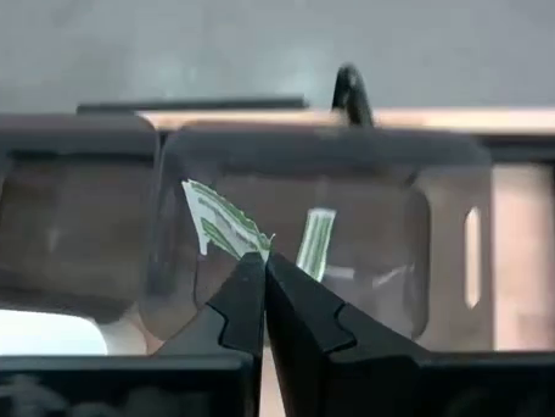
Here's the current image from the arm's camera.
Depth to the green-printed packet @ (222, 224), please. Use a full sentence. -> Along the camera's viewing axis, the green-printed packet @ (222, 224) is 13.6cm out.
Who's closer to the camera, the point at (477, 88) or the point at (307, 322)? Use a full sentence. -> Between the point at (477, 88) and the point at (307, 322), the one closer to the camera is the point at (307, 322).
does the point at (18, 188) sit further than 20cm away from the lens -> Yes
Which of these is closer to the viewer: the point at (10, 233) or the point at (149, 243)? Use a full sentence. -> Of the point at (10, 233) and the point at (149, 243), the lower depth value goes to the point at (149, 243).
